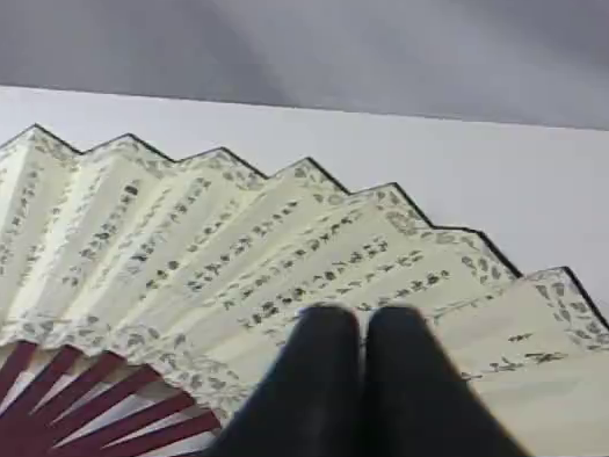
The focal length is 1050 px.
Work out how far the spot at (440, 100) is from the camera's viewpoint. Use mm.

~1575mm.

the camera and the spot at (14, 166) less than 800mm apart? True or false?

True.

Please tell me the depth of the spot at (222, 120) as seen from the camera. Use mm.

~681mm.

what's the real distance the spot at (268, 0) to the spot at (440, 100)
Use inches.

~11.9in.

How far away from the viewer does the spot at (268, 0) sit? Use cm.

~149.0cm.

